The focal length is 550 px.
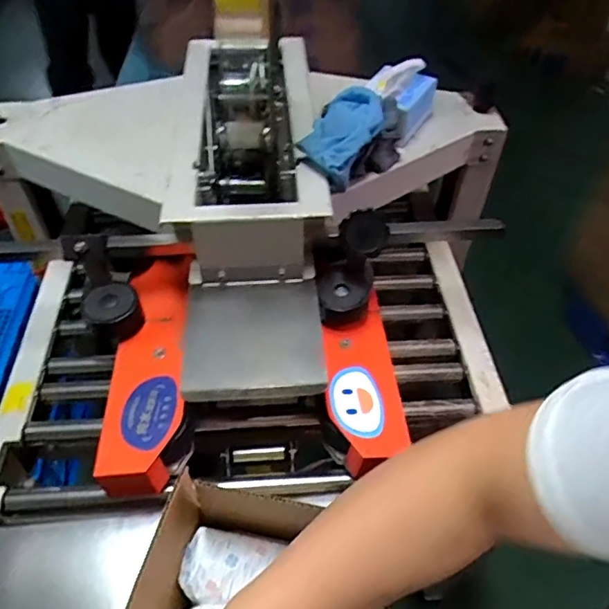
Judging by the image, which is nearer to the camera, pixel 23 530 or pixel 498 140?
pixel 23 530

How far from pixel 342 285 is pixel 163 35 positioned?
1571 millimetres

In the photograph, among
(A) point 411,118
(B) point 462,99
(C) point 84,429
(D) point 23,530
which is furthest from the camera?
(B) point 462,99

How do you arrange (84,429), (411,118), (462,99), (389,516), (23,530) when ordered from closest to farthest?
1. (389,516)
2. (23,530)
3. (84,429)
4. (411,118)
5. (462,99)

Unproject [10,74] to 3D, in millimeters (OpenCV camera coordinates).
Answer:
(-983, -769, 1831)

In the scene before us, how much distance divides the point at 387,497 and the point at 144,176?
0.57 m

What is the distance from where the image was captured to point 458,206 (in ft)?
3.42

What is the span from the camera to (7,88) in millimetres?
1859

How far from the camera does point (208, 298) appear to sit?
2.356ft

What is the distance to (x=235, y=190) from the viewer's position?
0.77 metres

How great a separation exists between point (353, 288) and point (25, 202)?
539 mm

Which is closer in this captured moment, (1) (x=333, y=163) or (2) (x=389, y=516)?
(2) (x=389, y=516)

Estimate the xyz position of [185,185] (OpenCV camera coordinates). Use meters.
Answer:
(-0.153, -0.154, 0.707)

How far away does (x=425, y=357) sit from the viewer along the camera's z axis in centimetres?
82.8

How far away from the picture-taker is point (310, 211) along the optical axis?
66.8 cm

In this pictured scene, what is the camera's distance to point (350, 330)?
0.75m

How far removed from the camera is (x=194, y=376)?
2.237 ft

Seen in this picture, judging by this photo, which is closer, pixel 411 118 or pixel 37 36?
pixel 411 118

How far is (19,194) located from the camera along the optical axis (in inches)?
33.67

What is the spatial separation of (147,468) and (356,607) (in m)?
0.34

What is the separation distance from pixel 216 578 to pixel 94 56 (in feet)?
6.10

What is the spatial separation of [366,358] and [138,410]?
0.30 metres

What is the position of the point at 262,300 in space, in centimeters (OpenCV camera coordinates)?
(-5.4, -0.6, 70.8)
